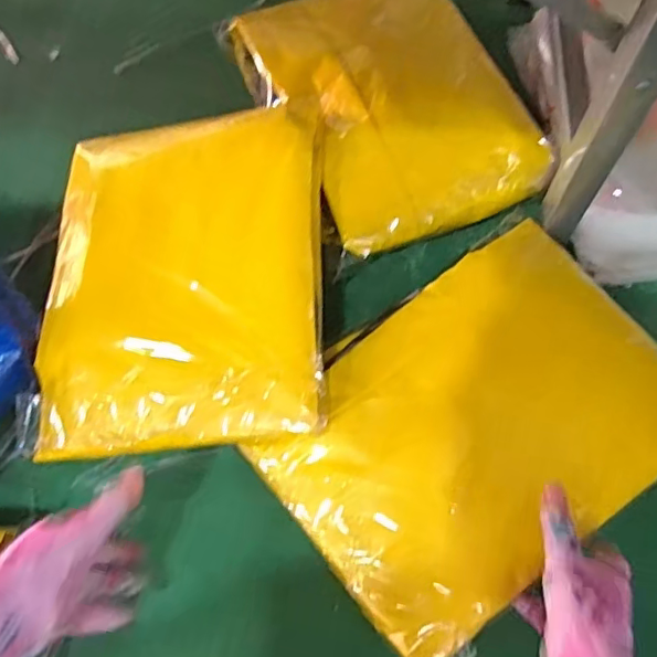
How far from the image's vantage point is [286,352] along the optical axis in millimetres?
498

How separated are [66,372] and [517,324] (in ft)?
1.23

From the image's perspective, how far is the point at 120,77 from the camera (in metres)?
0.76

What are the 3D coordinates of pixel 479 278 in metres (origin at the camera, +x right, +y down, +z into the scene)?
(0.129, -0.042, 0.532)

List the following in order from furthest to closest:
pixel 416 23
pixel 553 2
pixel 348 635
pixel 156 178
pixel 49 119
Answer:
pixel 49 119, pixel 416 23, pixel 156 178, pixel 348 635, pixel 553 2

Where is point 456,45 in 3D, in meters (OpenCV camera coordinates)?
(0.131, -0.288, 0.632)

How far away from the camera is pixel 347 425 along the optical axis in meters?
0.49

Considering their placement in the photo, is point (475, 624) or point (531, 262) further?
point (531, 262)

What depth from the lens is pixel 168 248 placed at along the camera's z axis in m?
0.54

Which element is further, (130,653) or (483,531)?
(130,653)

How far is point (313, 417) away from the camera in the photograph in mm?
484

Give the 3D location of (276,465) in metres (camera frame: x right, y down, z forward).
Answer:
(-0.041, 0.107, 0.496)

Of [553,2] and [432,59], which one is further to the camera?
[432,59]

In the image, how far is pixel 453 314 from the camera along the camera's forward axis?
0.52 meters

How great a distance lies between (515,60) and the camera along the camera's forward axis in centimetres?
69.8

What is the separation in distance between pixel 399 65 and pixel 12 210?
0.44 metres

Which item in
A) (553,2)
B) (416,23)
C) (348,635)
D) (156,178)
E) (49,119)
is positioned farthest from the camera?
(49,119)

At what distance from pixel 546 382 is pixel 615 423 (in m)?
0.06

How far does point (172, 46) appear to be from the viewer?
77.7 cm

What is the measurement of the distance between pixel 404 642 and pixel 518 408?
19.0 cm

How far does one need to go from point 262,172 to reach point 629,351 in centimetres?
34.8

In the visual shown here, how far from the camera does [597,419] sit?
487 millimetres

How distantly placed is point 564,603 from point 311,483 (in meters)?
0.19
